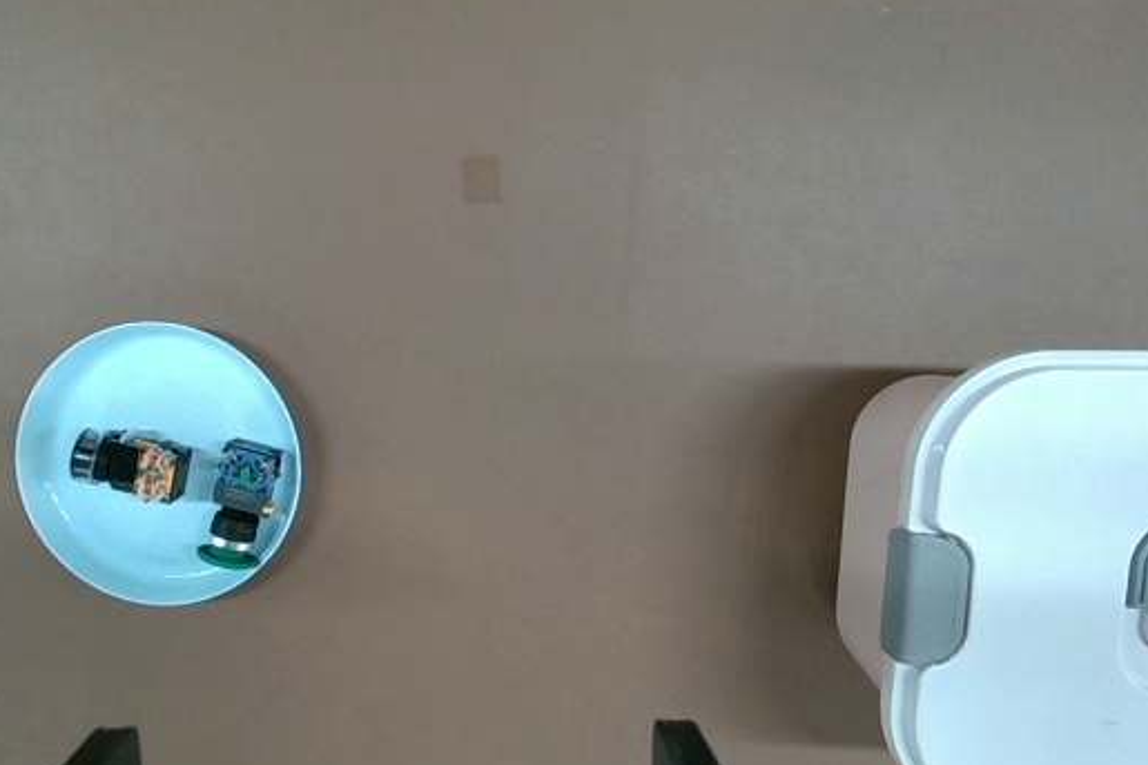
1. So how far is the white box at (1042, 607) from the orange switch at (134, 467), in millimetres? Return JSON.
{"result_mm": 504}
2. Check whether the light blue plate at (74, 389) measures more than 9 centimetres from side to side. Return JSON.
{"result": true}
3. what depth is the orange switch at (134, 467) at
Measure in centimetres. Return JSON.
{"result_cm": 53.9}
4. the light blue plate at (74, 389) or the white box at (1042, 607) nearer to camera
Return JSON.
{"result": "white box"}
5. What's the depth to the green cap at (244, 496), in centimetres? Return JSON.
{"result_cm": 54.0}
